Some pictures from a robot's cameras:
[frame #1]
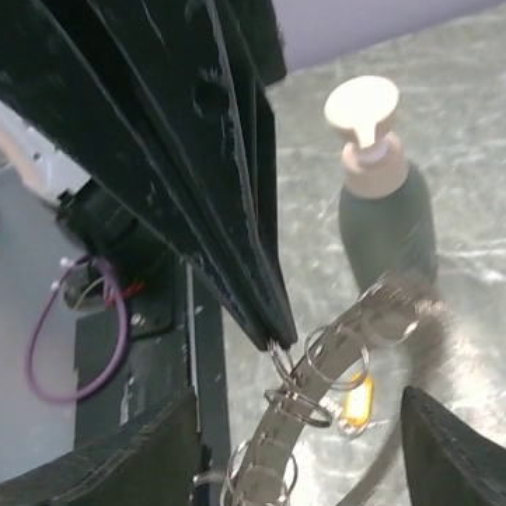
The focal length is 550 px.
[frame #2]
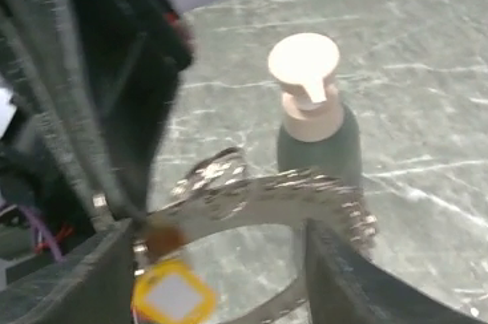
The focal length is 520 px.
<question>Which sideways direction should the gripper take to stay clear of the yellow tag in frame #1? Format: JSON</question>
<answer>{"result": "left"}</answer>
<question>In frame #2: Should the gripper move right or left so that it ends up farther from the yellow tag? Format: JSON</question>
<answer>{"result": "right"}</answer>
